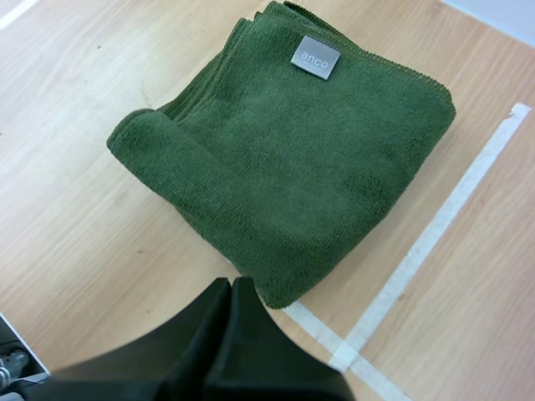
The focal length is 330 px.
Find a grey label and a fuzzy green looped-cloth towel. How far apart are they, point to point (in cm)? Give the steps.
Grey label: at (314, 56), depth ≈ 24.6 cm
Fuzzy green looped-cloth towel: at (282, 162), depth ≈ 23.1 cm
Difference across the image ≈ 8.7 cm
Depth difference = 24.6 − 23.1 = 1.5 cm
Distance = √(difference across the image² + depth difference²) = √(8.7² + 1.5²) = 8.8 cm
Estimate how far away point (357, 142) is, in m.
0.227
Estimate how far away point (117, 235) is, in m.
0.252
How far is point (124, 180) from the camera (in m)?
0.266
